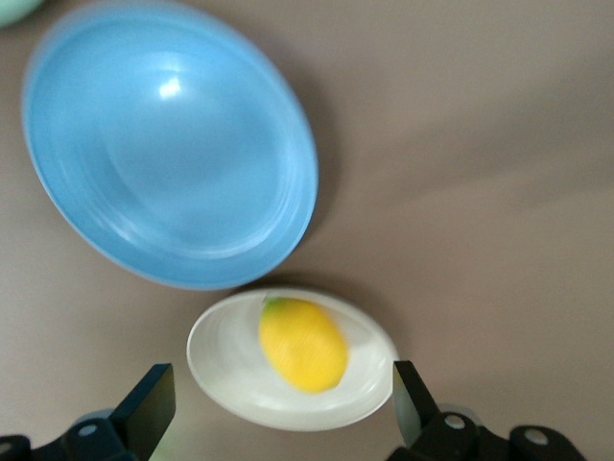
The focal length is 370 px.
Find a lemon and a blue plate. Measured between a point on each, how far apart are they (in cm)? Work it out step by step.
Lemon: pixel (303, 345), depth ~ 29.6 cm
Blue plate: pixel (169, 138), depth ~ 25.3 cm
Gap in the image plane ~ 17.9 cm
Depth gap = 29.6 - 25.3 = 4.3 cm
Total distance = sqrt(gap in the image plane**2 + depth gap**2) = sqrt(17.9**2 + 4.3**2) = 18.4 cm
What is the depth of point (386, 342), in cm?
32.2
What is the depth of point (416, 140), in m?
0.246
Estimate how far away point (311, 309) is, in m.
0.300
